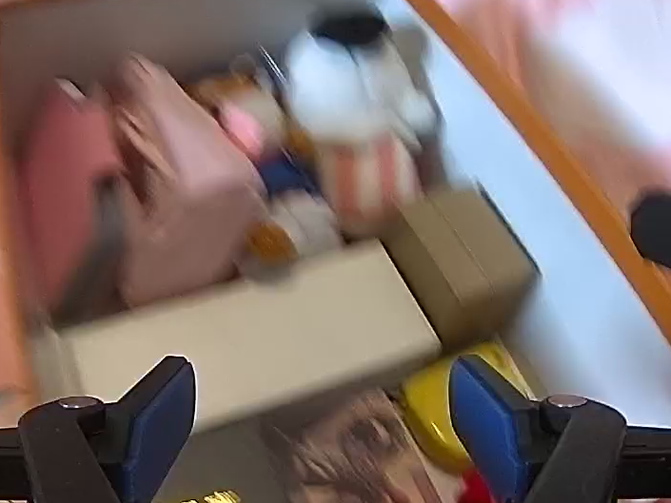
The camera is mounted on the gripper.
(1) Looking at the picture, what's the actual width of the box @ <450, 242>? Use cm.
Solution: about 5.2 centimeters
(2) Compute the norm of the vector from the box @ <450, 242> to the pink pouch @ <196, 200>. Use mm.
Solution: about 112 millimeters
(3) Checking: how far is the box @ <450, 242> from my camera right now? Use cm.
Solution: about 30.9 centimeters
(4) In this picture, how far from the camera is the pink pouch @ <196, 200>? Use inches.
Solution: about 11.0 inches
